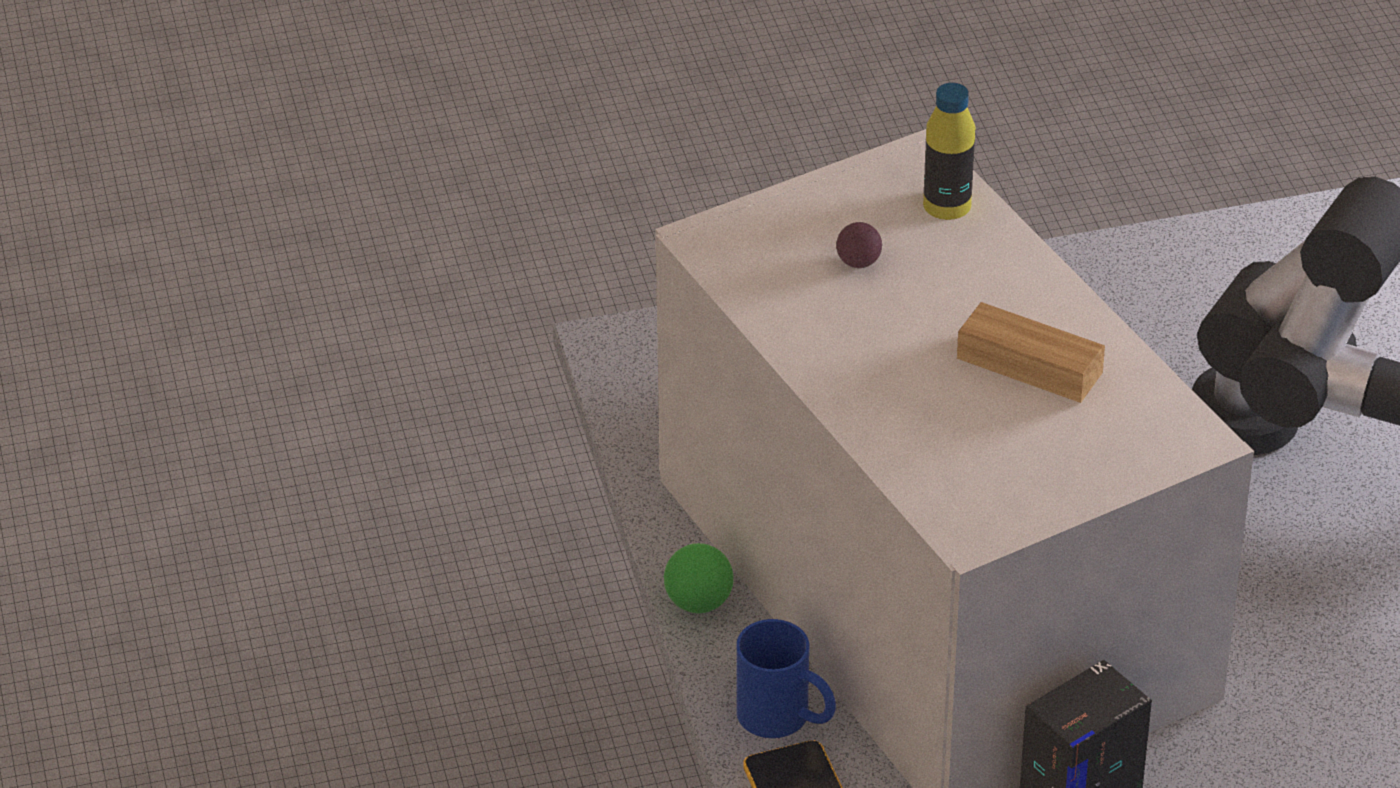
### Depth-wise, which is further back, point <1164, 267> or the block at <1030, 352>? Format: JSON
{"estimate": "point <1164, 267>"}

### Is point <1129, 234> or point <1200, 517> the nearer one? Format: JSON
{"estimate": "point <1200, 517>"}

### How far away from the viewer does the ball at <698, 578> sit? (Unit: m) A rough figure will do. Format: JSON
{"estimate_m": 3.7}

### Can you tell how far the bottle at <949, 154> is from the camera? (Unit: m) A rough figure will do. Format: JSON
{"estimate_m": 3.6}

